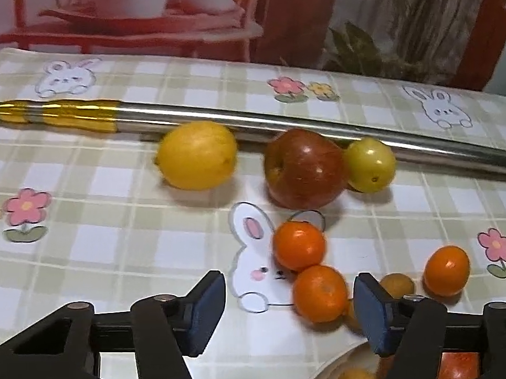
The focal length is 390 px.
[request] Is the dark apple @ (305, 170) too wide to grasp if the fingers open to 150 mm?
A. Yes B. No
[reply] B
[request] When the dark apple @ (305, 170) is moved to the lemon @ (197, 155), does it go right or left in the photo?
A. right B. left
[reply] B
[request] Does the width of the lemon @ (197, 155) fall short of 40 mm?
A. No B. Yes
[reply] A
